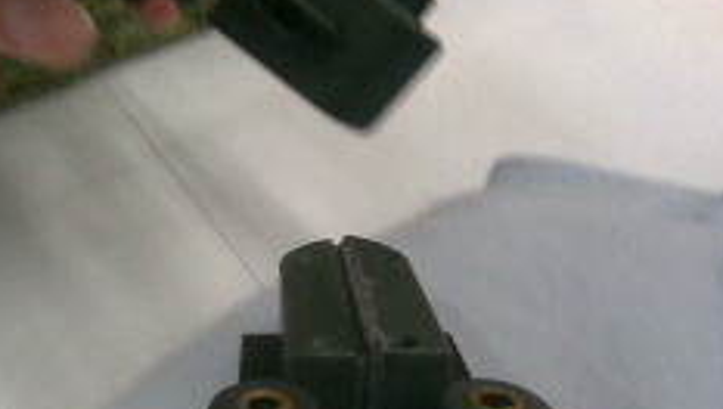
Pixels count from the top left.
Query: Which is closer to where the photo was taken from, the point at 66,274 or the point at 702,144?
Result: Going with the point at 66,274.
Query: Do you think the point at 650,398 or the point at 696,88 is closer to the camera?
Result: I'd say the point at 650,398.
Query: Compare the point at 327,215 with the point at 442,29: which one is closer to the camera?
Result: That would be the point at 327,215.
Query: Depth of the point at 314,171 from the viewer? (in meters)
Result: Somewhere near 0.266 meters.
